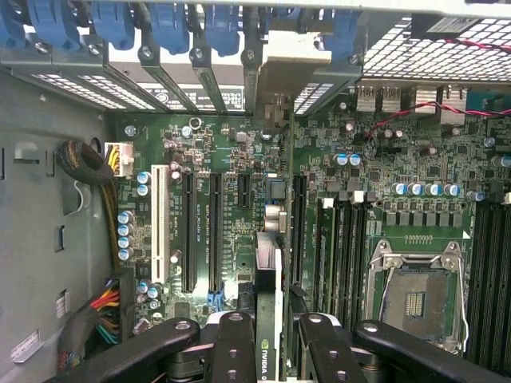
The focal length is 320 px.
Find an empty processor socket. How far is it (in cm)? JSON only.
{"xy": [415, 300], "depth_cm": 24.6}
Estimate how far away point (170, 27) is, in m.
0.109
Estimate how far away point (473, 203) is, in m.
0.242
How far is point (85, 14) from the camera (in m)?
0.116
